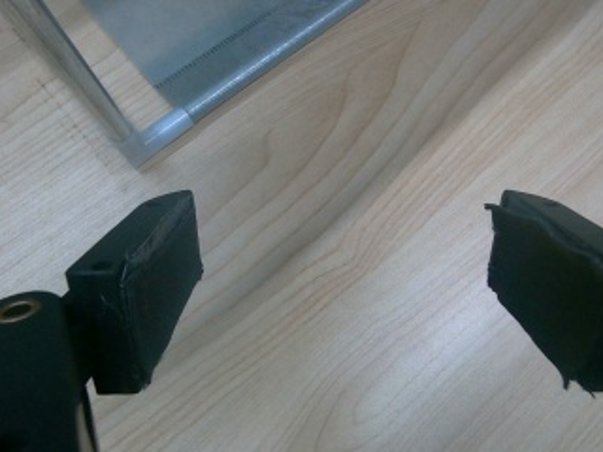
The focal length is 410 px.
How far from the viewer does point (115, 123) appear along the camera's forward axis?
16.0 centimetres

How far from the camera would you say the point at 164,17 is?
21.5 cm

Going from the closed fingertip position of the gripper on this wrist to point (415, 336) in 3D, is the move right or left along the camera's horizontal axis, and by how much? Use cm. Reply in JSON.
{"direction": "right", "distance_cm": 4.4}

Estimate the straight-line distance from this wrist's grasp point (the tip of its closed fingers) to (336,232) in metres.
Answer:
0.09

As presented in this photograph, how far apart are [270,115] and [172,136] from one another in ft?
0.16

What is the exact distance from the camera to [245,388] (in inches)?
7.07

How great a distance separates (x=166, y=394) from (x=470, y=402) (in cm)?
13.5

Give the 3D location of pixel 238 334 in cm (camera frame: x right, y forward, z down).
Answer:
(-2.8, 18.4, 4.8)

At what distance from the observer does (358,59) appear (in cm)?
21.8

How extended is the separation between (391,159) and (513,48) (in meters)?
0.10

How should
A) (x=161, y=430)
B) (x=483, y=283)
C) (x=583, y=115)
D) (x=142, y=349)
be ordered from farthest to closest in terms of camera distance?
(x=583, y=115) > (x=483, y=283) > (x=161, y=430) > (x=142, y=349)

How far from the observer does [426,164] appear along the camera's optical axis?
0.680 ft

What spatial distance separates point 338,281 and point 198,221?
0.07 metres

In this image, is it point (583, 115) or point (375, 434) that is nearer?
point (375, 434)

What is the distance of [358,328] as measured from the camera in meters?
0.19

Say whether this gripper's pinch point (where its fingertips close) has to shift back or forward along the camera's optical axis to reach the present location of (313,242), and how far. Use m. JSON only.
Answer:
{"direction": "forward", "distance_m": 0.088}

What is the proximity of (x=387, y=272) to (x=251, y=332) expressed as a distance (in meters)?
0.07

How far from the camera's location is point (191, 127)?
0.20 m

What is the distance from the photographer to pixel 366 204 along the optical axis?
0.20m

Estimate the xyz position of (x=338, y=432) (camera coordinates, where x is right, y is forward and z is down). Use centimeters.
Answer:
(1.6, 17.7, 9.0)

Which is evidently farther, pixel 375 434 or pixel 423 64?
pixel 423 64

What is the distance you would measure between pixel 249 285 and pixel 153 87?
11.0 centimetres

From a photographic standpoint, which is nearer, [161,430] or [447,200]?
[161,430]

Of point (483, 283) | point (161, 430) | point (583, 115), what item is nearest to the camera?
point (161, 430)

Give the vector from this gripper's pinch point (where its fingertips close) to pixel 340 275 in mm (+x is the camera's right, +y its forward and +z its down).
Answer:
(9, 85, 28)

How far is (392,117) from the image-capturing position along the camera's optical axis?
21.2 cm

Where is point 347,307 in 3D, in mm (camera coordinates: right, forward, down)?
(22, 189, 38)
